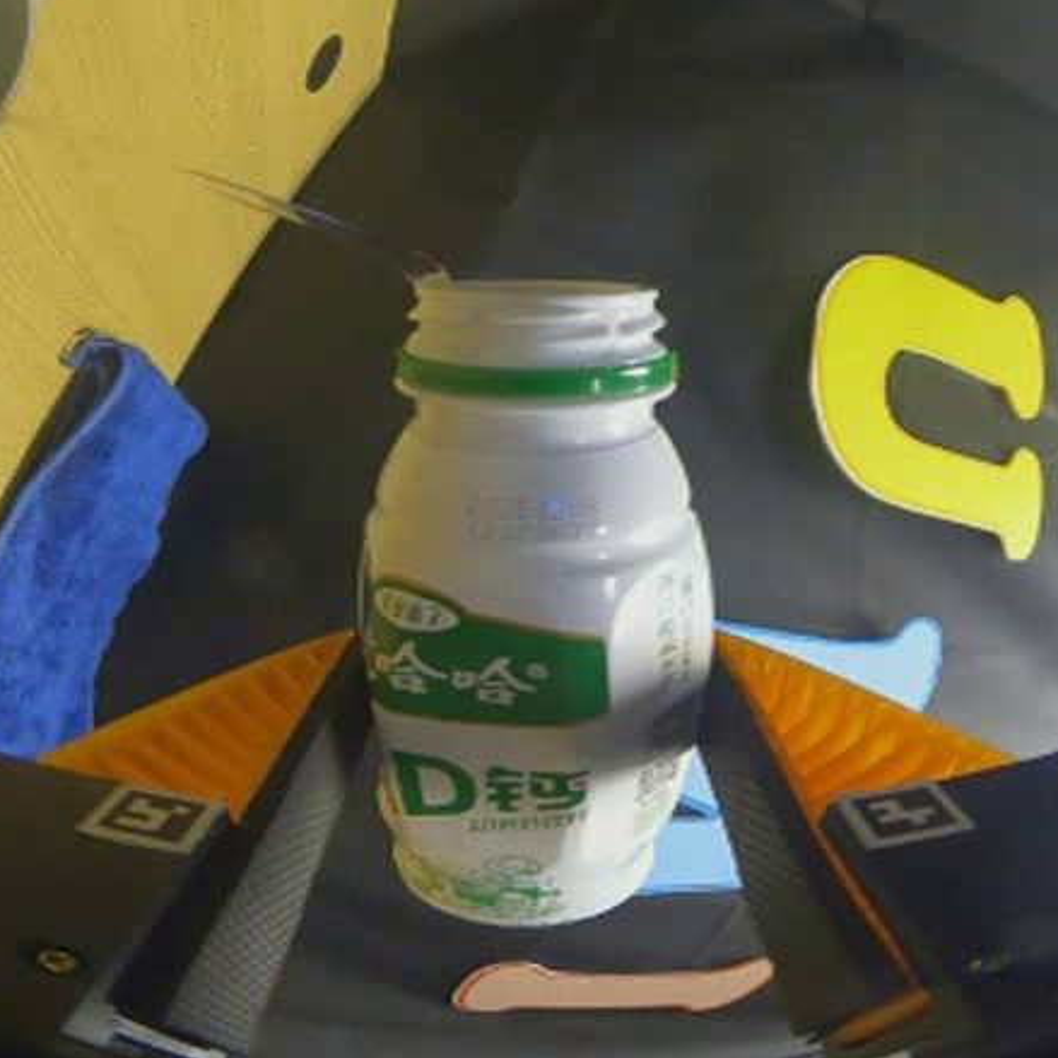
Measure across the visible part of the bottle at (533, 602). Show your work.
Real span ≈ 5.7 cm
Edge pixels: (360, 602), (712, 602)
Span in pixels = 712 − 360 = 352 px
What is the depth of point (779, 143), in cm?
61.3
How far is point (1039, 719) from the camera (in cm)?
54.6
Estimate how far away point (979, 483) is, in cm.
57.1
